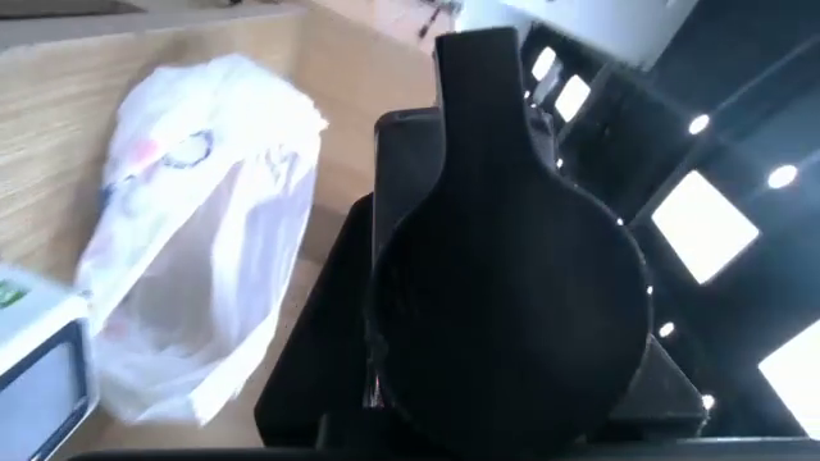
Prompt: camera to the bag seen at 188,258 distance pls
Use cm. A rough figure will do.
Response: 47 cm

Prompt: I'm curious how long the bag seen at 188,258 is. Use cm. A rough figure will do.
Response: 32 cm

